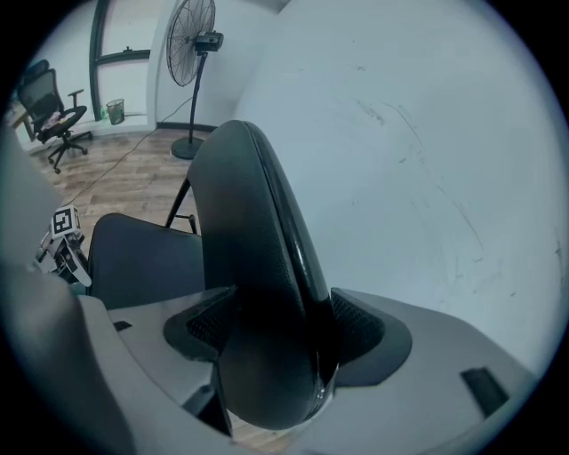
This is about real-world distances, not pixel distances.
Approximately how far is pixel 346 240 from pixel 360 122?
9.97 inches

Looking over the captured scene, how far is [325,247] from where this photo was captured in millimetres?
324

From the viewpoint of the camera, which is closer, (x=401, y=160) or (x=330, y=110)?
(x=401, y=160)

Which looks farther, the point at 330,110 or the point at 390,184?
the point at 330,110

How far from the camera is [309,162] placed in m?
0.35

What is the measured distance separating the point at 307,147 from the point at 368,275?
0.35 m

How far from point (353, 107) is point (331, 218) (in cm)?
25.8

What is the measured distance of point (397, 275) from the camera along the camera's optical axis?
0.18m

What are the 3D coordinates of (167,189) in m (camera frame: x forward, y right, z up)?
(0.956, -1.030, 0.315)

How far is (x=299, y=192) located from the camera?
15.56 inches

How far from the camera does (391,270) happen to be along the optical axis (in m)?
0.20

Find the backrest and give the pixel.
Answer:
[259,250]

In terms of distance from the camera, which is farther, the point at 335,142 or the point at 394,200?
the point at 335,142

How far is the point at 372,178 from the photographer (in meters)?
0.22

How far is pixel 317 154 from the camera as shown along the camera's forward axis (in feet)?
1.05

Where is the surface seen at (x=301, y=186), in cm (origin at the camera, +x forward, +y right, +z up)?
(38.4, 5.4, 11.4)

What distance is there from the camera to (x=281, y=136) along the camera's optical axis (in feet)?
1.49

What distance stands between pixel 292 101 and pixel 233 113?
4.502ft
